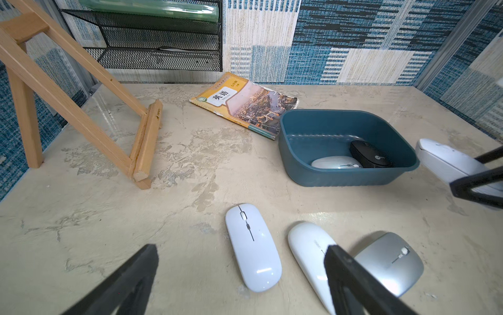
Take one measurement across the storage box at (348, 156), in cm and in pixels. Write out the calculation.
Physical span ~ 16.1 cm
Opposite edges: (348, 110), (349, 186)
Span in the image = sqrt((349 - 348)**2 + (186 - 110)**2) = 76 px
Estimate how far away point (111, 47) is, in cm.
49.4
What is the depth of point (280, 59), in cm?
57.8
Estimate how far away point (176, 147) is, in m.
0.375
